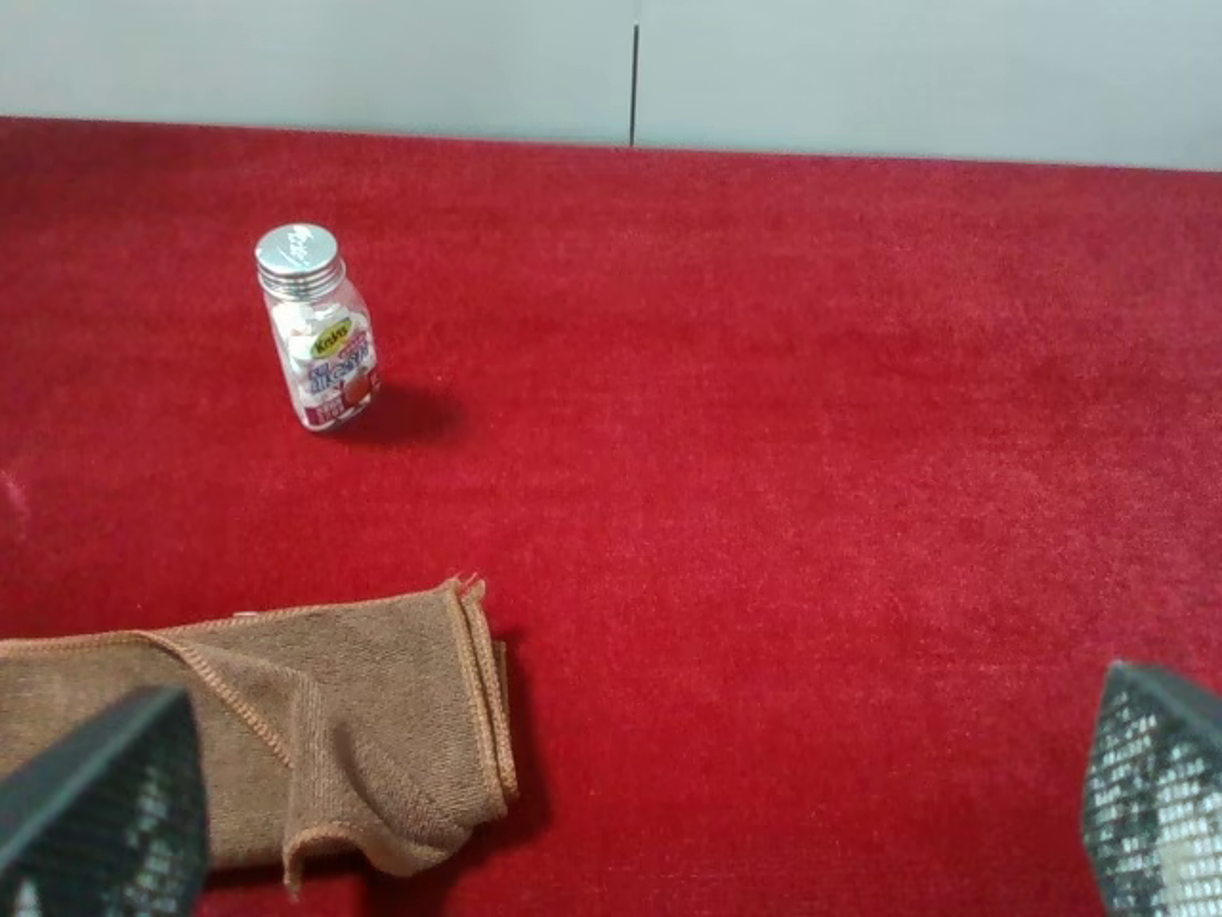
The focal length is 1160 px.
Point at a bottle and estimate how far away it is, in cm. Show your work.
Pixel: (316, 306)
Endpoints: (294, 224), (346, 418)
Size in the image = √((346 − 294)² + (418 − 224)²) = 201 px
Actual size ≈ 8.8 cm
Distance = focal length × actual size / size in the image = 1160 × 8.8 / 201 = 50.8 cm
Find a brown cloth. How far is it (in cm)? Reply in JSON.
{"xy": [354, 725], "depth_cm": 38.6}
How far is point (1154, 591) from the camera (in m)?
0.47
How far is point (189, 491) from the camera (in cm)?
48.5
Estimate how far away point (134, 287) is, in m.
0.56
